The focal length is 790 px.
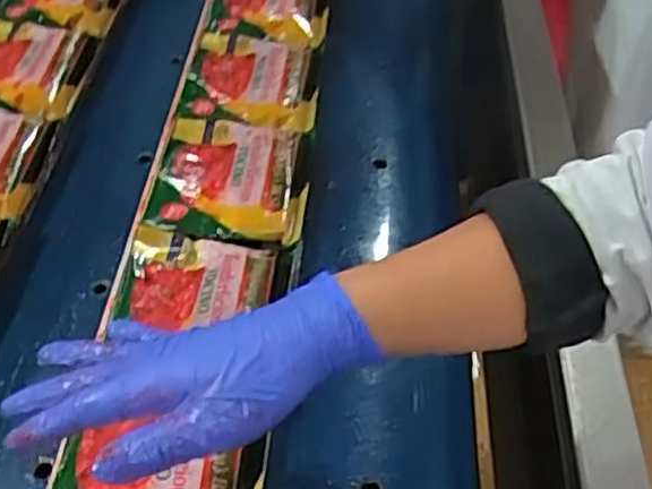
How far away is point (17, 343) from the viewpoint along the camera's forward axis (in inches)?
24.46

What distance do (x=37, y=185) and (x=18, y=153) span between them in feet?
0.165

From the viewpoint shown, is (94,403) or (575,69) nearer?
(94,403)

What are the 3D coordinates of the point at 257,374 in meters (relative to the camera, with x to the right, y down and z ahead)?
(-0.031, 0.058, 0.355)

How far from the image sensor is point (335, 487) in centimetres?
52.6

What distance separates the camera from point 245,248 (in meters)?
0.645

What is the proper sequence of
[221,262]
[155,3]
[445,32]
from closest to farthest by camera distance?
[221,262]
[155,3]
[445,32]

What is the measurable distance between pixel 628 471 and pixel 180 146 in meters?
0.471

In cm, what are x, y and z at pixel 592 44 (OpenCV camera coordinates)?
(34.7, -26.0, 102.4)

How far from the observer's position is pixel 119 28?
3.128 ft

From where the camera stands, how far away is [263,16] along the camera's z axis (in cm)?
91.4

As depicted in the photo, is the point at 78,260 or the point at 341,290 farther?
the point at 78,260

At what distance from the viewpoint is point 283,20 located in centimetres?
90.3

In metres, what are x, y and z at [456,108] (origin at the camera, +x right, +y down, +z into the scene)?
(0.196, -0.204, 1.181)

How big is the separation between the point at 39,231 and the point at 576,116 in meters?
0.735

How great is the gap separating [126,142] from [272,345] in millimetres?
502

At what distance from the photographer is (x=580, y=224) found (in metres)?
0.383

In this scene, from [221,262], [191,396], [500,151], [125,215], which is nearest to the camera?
[191,396]

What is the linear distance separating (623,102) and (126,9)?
0.655 meters

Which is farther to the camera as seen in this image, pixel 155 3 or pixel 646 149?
pixel 155 3

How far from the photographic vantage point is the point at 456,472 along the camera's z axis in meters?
0.524

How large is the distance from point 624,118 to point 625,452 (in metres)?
0.674

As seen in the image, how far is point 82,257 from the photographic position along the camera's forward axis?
2.232 ft
